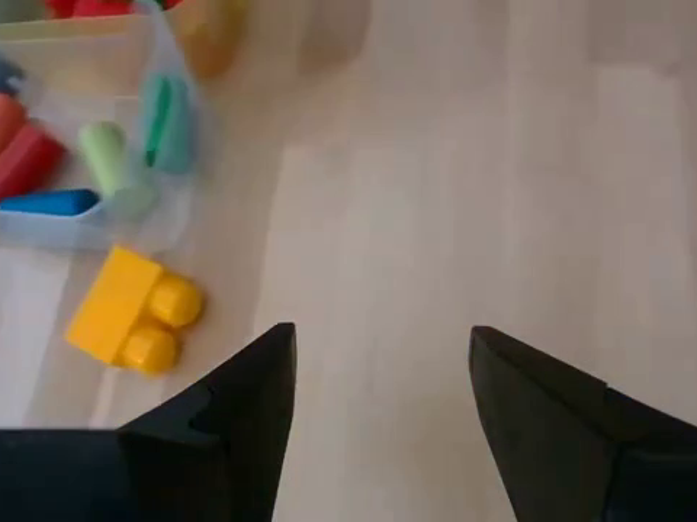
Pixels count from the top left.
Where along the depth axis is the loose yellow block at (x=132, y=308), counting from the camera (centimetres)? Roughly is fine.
The depth is 26 centimetres.

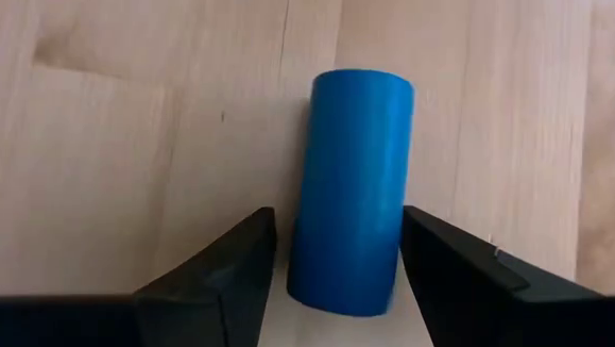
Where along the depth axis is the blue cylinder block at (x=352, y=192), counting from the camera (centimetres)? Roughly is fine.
The depth is 8 centimetres.

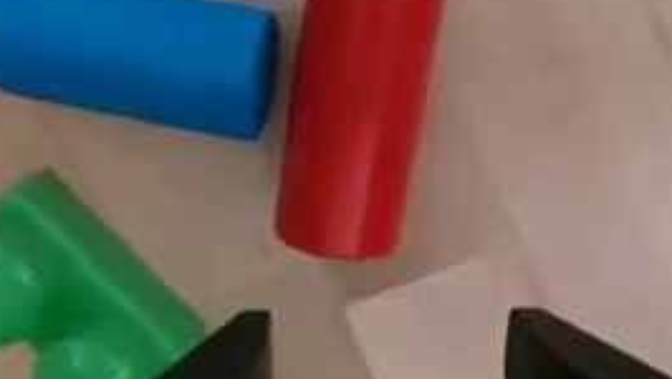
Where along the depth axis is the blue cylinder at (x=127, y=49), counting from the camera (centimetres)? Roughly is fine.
The depth is 17 centimetres.

